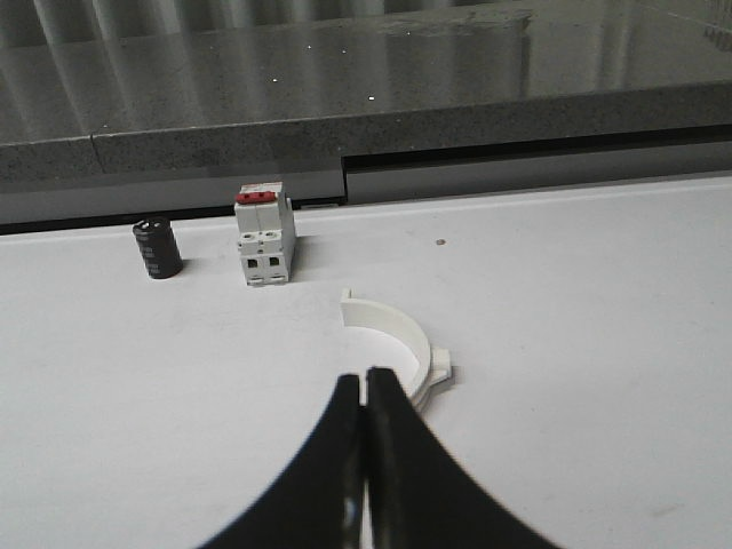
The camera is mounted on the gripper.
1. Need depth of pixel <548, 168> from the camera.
562 millimeters
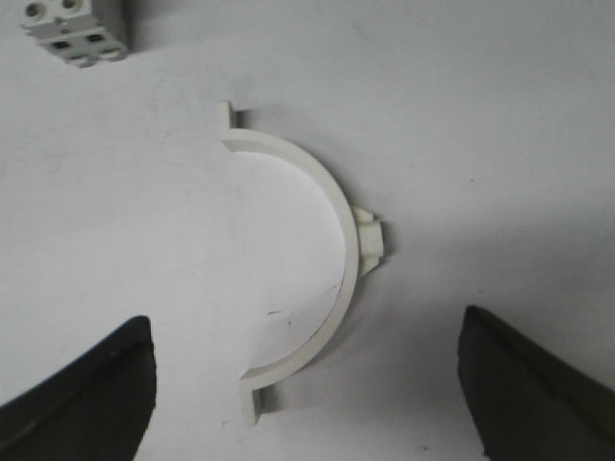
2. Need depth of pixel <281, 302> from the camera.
238 millimeters
